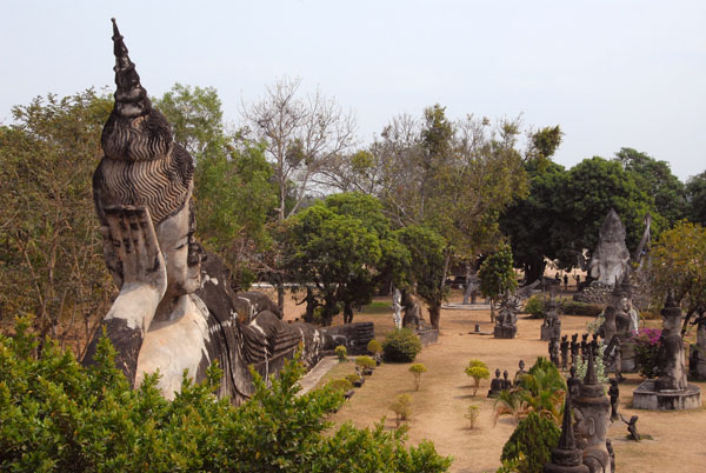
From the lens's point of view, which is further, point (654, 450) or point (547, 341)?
point (547, 341)

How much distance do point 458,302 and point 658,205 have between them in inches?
640

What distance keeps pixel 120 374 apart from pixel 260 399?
1124mm

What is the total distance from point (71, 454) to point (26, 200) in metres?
11.0

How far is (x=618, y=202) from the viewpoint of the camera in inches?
1615

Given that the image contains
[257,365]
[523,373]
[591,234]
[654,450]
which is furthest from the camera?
[591,234]

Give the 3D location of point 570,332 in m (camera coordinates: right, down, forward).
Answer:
(8.85, 3.91, 29.08)

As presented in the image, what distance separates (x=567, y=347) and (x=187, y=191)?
16.1 meters

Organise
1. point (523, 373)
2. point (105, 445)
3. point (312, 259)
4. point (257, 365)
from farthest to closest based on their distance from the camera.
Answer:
point (312, 259), point (523, 373), point (257, 365), point (105, 445)

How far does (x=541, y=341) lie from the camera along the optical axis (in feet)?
89.6

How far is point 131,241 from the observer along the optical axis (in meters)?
6.69

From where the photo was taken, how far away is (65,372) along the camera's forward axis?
5098 mm

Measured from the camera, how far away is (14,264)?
15.8 metres

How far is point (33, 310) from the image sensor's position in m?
15.5

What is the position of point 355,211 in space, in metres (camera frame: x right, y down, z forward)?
(0.11, -0.98, 27.58)

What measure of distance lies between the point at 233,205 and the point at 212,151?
3.08 metres

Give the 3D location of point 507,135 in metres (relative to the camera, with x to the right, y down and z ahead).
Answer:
(7.72, -5.02, 35.59)

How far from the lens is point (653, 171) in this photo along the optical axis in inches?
1976

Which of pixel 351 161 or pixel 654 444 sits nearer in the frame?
pixel 654 444

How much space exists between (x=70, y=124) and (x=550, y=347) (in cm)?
1477

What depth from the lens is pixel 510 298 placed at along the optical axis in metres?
29.4

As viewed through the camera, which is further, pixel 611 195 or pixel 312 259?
pixel 611 195

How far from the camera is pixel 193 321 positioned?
747 cm
